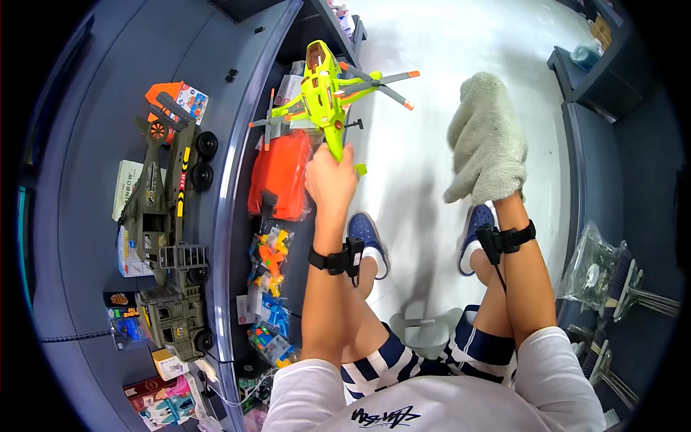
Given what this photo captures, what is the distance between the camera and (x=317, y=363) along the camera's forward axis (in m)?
0.291

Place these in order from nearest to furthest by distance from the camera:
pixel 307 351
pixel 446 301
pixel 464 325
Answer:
pixel 307 351
pixel 464 325
pixel 446 301

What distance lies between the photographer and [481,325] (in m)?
0.374

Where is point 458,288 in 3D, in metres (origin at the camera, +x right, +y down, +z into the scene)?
(0.462, 0.299, 0.869)

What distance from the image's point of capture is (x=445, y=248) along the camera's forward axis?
88.6cm

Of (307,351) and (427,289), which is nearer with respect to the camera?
(307,351)

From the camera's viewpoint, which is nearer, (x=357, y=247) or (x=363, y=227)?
(x=357, y=247)

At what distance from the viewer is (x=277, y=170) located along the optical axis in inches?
34.07

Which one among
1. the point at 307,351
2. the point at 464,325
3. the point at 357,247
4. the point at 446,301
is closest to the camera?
the point at 307,351

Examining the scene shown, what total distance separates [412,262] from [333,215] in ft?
2.182

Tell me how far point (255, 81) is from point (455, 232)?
0.903 meters

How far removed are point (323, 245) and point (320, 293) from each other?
3.11 inches

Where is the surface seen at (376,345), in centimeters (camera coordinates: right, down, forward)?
(4.6, 26.3, 41.4)

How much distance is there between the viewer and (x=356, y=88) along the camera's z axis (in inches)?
10.93

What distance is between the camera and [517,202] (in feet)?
0.830

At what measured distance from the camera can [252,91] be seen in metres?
0.452

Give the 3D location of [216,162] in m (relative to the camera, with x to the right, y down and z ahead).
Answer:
(-0.336, -0.143, 0.447)

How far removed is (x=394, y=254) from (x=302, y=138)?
0.624m

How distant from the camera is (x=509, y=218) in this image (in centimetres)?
26.2

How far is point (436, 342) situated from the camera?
2.790 ft

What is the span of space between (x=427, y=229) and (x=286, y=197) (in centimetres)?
59.9

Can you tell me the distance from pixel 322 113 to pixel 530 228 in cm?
37.4

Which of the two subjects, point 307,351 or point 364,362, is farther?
point 364,362
